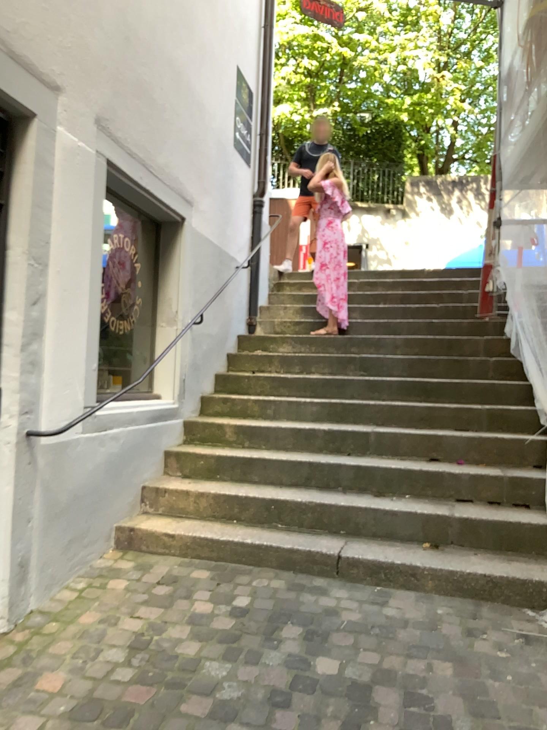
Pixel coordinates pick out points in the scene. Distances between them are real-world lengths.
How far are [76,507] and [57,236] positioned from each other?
4.19 ft

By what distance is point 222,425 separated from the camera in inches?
169

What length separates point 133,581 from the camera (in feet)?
9.59

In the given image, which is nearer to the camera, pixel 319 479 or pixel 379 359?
pixel 319 479

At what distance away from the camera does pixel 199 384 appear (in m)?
4.71

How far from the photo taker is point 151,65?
11.8ft

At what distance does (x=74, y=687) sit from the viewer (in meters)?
2.15

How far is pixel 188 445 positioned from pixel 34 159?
209 cm

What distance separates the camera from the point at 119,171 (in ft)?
10.9

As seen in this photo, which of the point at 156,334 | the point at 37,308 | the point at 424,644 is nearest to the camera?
the point at 424,644

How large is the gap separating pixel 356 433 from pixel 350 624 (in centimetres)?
161

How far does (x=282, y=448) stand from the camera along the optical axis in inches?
157

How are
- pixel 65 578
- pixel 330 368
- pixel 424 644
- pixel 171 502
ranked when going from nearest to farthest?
pixel 424 644 < pixel 65 578 < pixel 171 502 < pixel 330 368

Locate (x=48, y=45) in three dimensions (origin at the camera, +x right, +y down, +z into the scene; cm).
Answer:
(-97, -136, 264)

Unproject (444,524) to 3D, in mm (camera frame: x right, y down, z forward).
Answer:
(908, 864, 3287)

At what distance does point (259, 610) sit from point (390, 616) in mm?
562

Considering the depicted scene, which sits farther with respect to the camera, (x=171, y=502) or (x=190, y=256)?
(x=190, y=256)

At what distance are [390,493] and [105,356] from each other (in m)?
2.07

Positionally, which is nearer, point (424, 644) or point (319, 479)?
point (424, 644)

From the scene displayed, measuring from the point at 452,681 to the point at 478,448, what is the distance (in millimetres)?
1819

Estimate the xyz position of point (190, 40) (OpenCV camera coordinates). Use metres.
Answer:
(-0.58, -2.23, 4.26)

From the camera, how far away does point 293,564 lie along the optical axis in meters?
3.10

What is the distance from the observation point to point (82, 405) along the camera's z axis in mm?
3025
